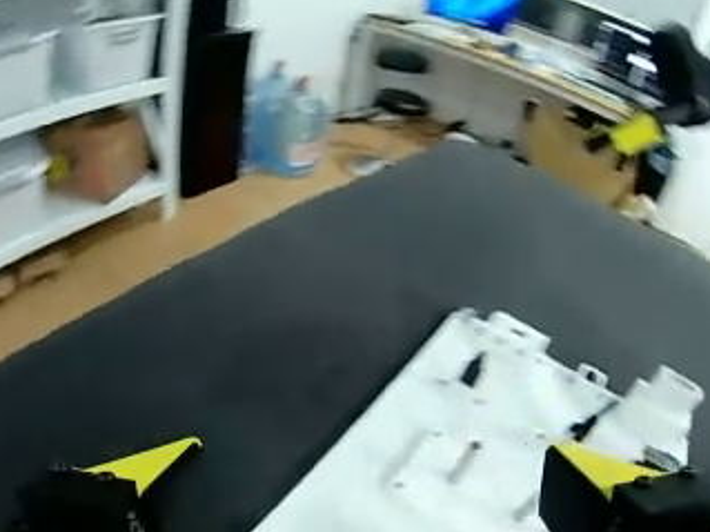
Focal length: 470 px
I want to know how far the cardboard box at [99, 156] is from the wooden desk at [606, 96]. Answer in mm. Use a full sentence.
As the crow flies, the cardboard box at [99, 156] to the wooden desk at [606, 96] is 2450 millimeters.
